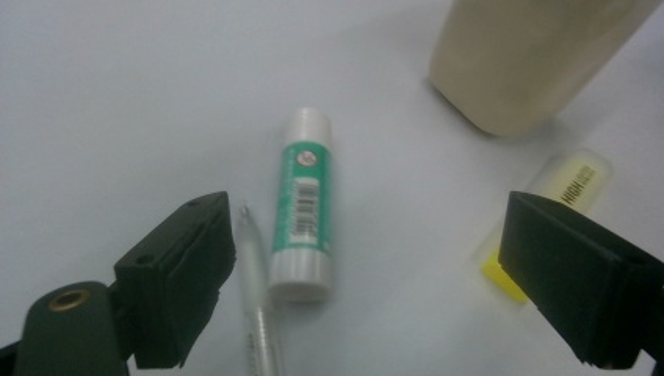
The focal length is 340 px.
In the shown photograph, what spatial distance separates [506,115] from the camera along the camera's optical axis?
0.202 m

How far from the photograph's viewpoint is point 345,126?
8.44 inches

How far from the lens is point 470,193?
197 millimetres

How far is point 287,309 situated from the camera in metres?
0.147

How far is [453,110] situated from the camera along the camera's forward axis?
0.237 meters

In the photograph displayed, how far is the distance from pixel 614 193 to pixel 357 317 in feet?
0.612

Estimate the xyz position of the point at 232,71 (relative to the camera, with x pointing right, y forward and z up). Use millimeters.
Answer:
(-68, 230, 79)

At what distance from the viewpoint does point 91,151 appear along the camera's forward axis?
0.179 metres

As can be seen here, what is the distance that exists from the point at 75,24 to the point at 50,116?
92 mm

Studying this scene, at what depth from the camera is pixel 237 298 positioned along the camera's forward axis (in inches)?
5.77

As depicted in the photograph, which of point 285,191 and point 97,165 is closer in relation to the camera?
point 285,191

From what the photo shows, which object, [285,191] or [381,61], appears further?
[381,61]

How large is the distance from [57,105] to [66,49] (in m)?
0.054

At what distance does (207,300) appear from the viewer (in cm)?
7.9

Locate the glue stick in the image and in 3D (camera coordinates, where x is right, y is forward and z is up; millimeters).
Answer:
(303, 206), at (-13, 149, -8)

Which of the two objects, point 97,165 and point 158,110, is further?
point 158,110

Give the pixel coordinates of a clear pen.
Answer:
[259,317]

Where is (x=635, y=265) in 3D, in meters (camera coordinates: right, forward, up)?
(0.055, 0.061, -0.014)

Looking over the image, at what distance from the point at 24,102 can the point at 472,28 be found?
0.847 feet
